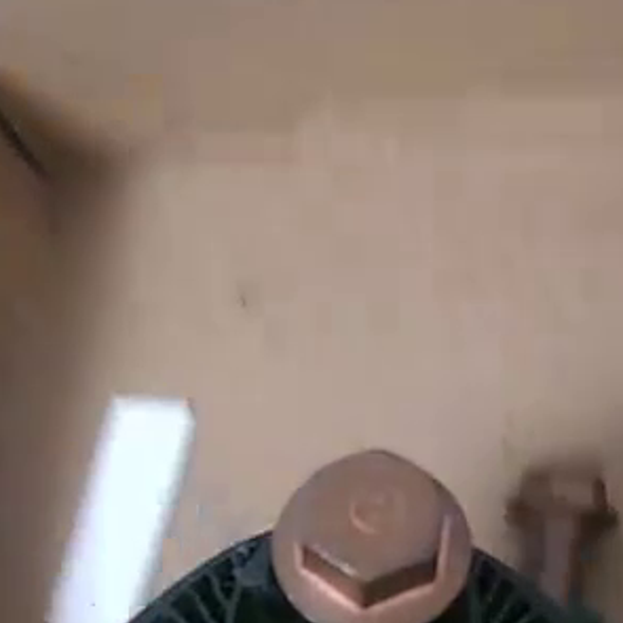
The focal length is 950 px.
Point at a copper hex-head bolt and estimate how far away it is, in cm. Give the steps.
Pixel: (560, 510)
Endpoints: (524, 544), (616, 512)
Size in pixels = sqrt((616 - 524)**2 + (544 - 512)**2) = 97 px
True size ~ 1.8 cm
Depth = focal length * true size / size in pixels = 950 * 1.8 / 97 = 17.6 cm
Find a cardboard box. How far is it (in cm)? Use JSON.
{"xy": [476, 186], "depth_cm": 22.5}
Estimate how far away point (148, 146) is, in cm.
22.7
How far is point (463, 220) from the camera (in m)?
0.221
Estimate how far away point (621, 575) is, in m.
0.179
